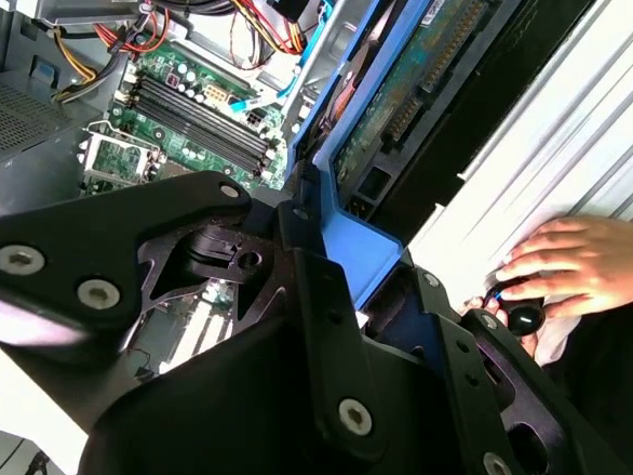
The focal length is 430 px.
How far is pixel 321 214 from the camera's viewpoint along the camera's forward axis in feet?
0.43

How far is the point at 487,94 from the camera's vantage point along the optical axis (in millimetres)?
114

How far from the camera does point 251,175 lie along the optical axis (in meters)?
0.43

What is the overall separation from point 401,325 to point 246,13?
0.897 feet

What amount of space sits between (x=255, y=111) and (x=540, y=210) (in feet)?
1.02

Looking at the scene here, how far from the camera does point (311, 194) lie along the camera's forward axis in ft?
0.46

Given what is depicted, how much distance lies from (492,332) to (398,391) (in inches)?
1.80

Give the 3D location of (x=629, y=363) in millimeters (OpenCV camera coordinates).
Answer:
(432, 173, 587)

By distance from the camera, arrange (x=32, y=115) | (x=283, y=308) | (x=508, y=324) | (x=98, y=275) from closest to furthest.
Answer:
(x=98, y=275) → (x=283, y=308) → (x=32, y=115) → (x=508, y=324)

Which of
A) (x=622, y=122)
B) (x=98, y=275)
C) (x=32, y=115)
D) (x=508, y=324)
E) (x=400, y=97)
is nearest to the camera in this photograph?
(x=98, y=275)

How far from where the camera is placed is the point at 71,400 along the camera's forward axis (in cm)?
6.2

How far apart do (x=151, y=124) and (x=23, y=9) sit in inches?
6.92

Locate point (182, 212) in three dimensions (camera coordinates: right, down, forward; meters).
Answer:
(-0.029, -0.005, 0.093)

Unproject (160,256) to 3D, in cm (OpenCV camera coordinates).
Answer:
(-3.4, 0.4, 9.2)

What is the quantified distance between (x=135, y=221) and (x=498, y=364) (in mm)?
94

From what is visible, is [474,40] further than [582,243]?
No

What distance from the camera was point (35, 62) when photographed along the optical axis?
15.69 inches

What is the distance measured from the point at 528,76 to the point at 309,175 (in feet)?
0.24

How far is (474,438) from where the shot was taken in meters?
0.07

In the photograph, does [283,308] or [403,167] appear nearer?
[283,308]

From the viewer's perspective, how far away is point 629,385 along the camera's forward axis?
22.84 inches

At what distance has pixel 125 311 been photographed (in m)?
0.07

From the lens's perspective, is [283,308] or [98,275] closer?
[98,275]
